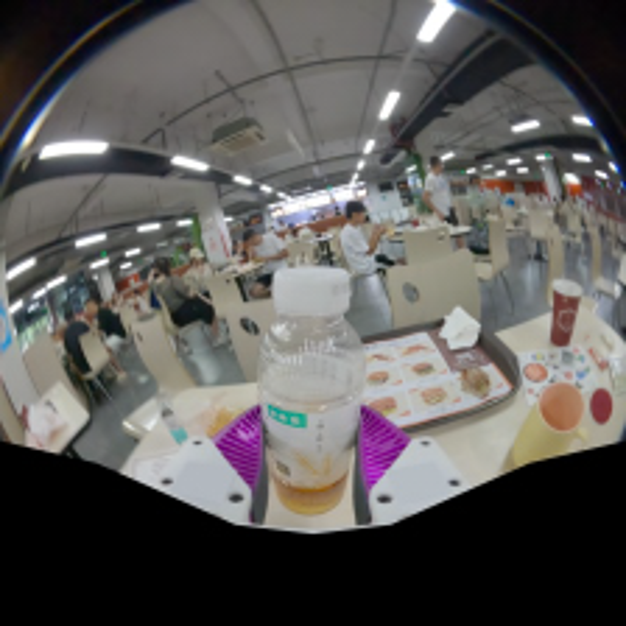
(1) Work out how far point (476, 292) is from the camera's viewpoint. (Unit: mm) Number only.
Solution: 695
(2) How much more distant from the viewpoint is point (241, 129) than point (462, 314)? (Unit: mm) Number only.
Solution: 2575
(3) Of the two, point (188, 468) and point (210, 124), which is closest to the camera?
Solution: point (188, 468)
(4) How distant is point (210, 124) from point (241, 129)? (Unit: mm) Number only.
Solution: 1001
